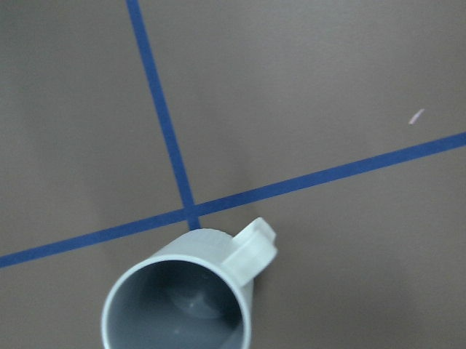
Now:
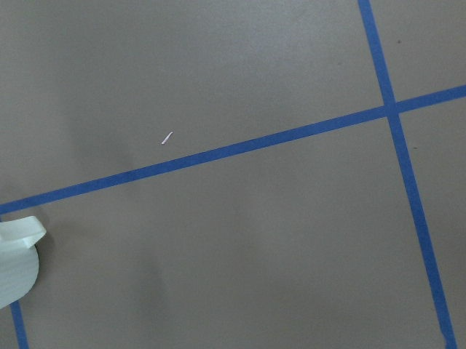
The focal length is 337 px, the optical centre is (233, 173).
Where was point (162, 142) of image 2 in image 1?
[410, 122]
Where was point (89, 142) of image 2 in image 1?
[312, 126]
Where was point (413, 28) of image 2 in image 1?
out of view
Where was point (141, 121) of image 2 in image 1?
[381, 97]
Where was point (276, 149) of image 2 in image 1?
out of view
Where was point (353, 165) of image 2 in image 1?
out of view
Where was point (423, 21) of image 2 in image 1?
out of view
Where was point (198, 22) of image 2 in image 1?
out of view
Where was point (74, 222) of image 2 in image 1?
[296, 222]
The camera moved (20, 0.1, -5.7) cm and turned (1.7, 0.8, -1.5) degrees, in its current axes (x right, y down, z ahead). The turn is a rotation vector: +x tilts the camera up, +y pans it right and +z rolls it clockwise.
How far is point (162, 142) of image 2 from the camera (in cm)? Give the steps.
In image 1: (410, 122)
Lens distortion: small
Corrected for the turn = (410, 122) rotated by (-1.7, -0.8, 1.5) degrees = (405, 137)
Disparity in x = 405 - 162 = 243 px
Pixels from centre = 405 - 233 = 172 px
Depth = (focal length * move right - pixels from centre * move ahead) / disparity = (337 * 20 - 172 * (-5.7)) / 243 = (6740 - (-980.4)) / 243 = 7720.4 / 243 = 31.8 cm
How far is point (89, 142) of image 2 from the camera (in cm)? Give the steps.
In image 1: (312, 126)
Lens distortion: small
Corrected for the turn = (312, 126) rotated by (-1.7, -0.8, 1.5) degrees = (308, 138)
Disparity in x = 308 - 89 = 219 px
Pixels from centre = 308 - 233 = 75 px
Depth = (focal length * move right - pixels from centre * move ahead) / disparity = (337 * 20 - 75 * (-5.7)) / 219 = (6740 - (-427.5)) / 219 = 7167.5 / 219 = 32.7 cm
